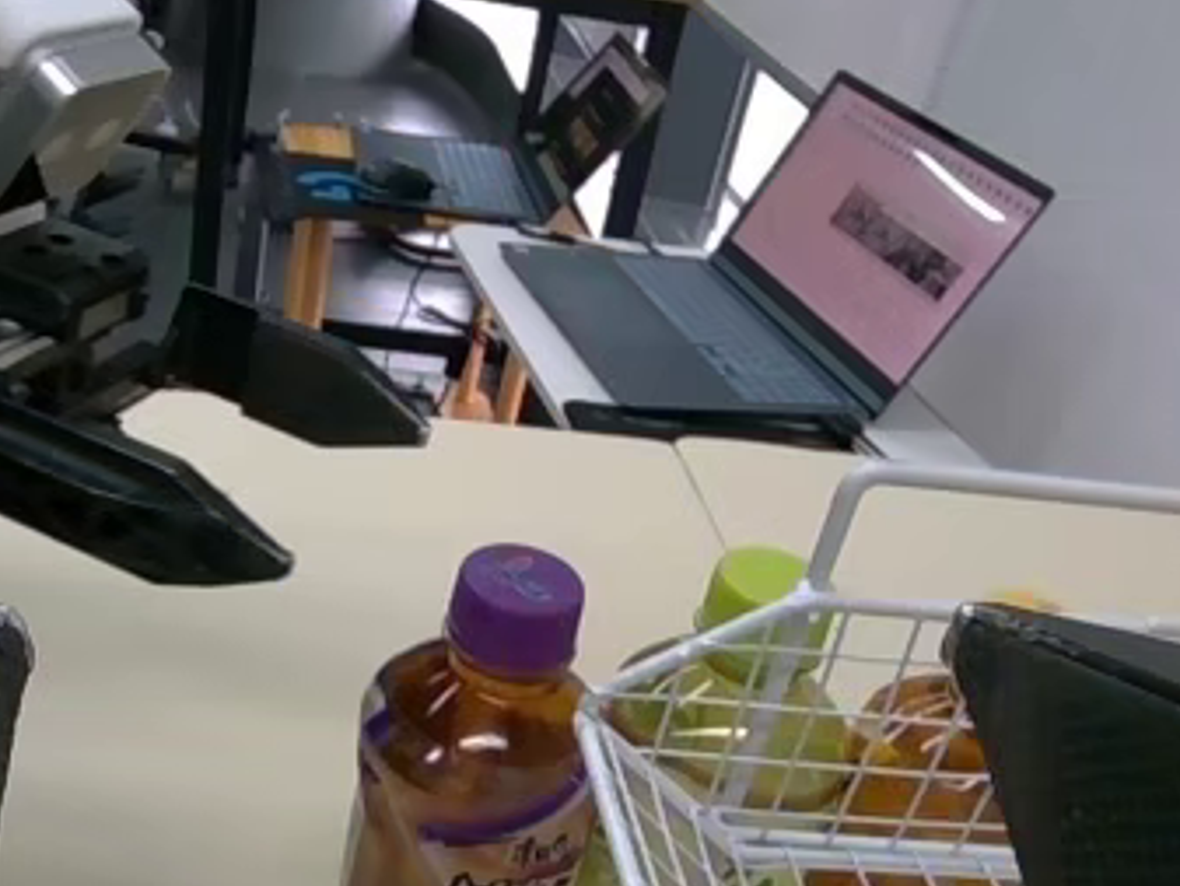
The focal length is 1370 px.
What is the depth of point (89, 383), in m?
0.321
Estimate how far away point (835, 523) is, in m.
0.220
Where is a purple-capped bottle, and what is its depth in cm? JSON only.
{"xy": [470, 828], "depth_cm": 31.1}
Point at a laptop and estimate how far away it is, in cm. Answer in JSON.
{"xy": [884, 218], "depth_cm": 115.9}
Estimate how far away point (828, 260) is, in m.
1.197
